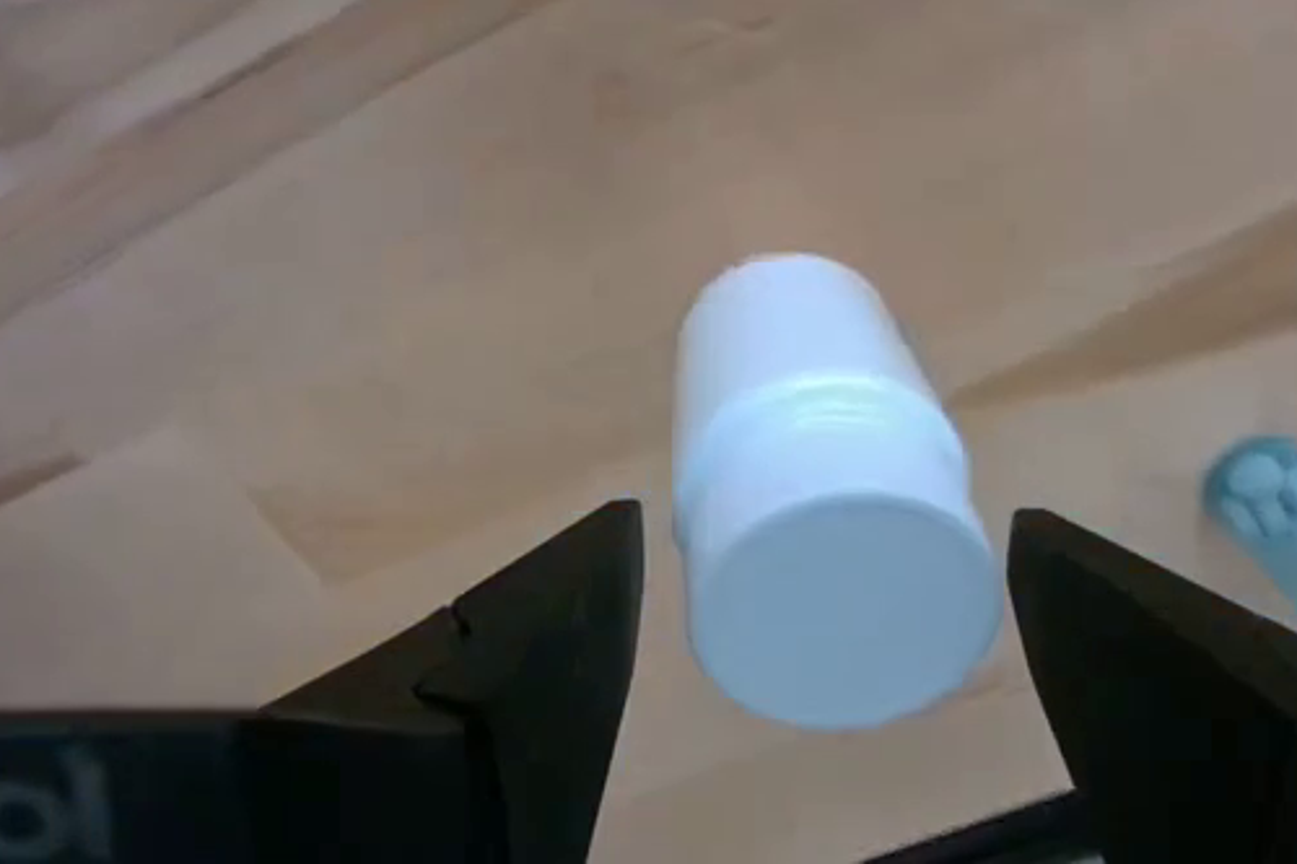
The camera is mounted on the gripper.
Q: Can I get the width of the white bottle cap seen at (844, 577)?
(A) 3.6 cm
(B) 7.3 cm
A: (A)
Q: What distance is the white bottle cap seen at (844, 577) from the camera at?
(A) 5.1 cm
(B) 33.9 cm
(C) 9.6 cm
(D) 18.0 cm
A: (C)
